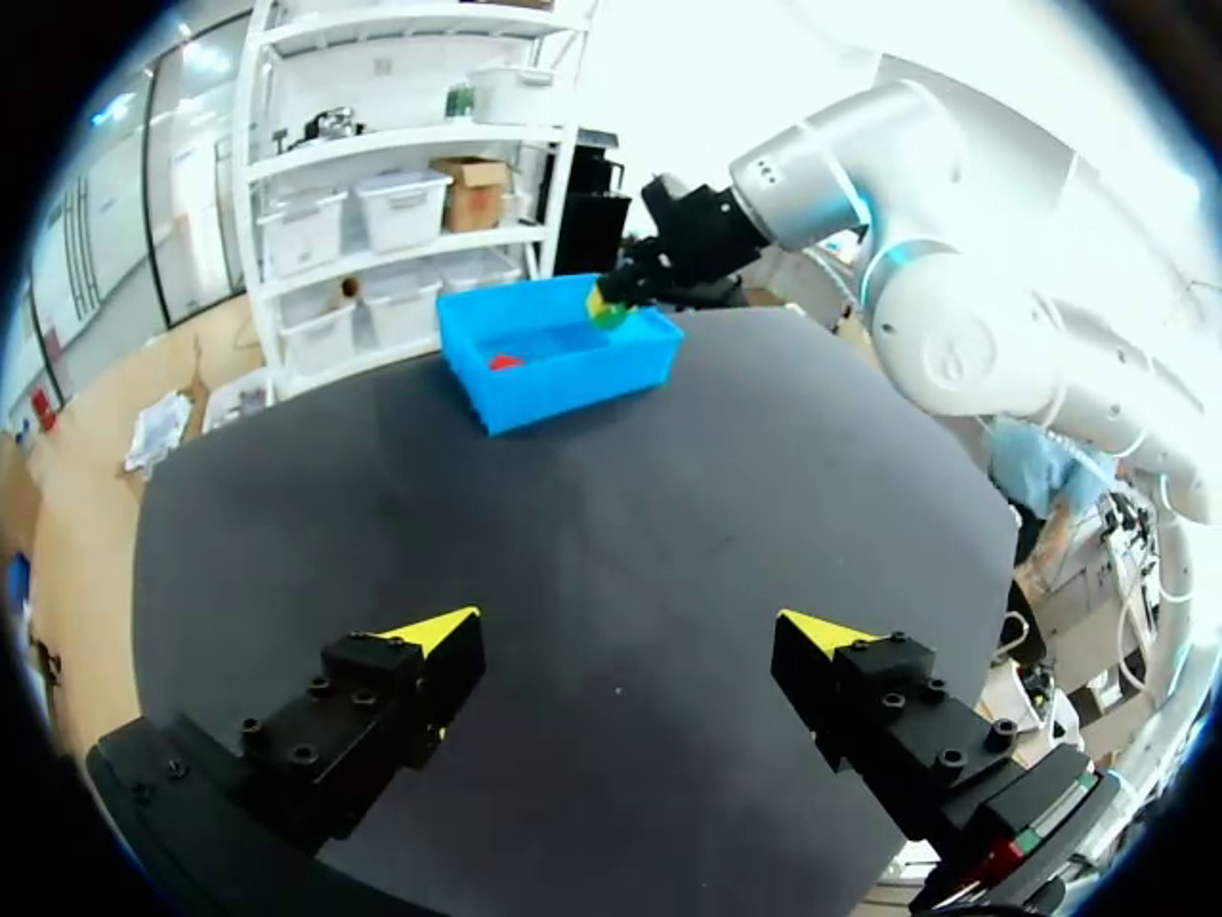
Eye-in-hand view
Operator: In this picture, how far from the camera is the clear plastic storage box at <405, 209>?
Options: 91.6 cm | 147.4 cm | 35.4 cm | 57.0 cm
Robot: 91.6 cm
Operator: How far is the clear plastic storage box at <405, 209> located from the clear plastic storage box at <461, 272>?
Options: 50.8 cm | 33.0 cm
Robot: 50.8 cm
